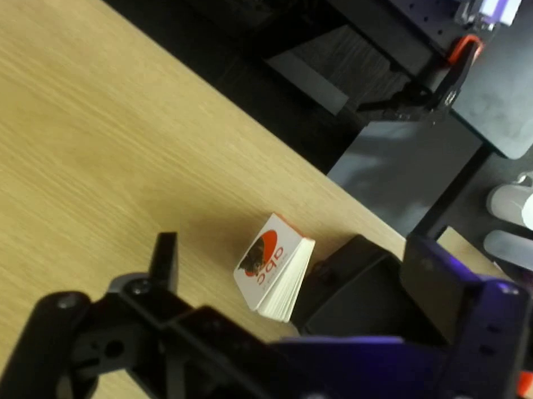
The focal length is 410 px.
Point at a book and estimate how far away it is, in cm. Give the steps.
Pixel: (269, 272)
Edge pixels: (252, 310), (299, 232)
Apparent size = √((299 − 252)² + (310 − 232)²) = 91 px
Real size ≈ 9.1 cm
Depth = focal length × real size ÷ apparent size = 410 × 9.1 ÷ 91 = 41.0 cm
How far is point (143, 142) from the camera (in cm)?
46.2
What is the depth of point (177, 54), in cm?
124.4
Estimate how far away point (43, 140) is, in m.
0.447
